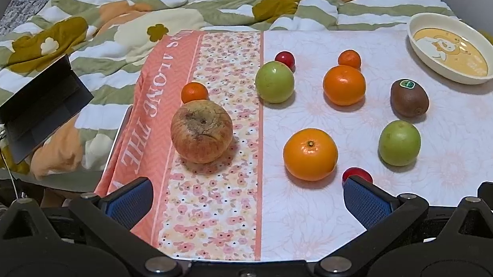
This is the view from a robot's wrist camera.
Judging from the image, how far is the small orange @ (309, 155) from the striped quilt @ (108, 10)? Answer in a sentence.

The direct distance between the small orange @ (309, 155) and the striped quilt @ (108, 10) works out to 94 cm.

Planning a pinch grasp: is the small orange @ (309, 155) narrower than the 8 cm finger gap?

Yes

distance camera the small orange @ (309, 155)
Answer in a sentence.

From where the picture was taken, the small orange @ (309, 155) is about 30 cm away.

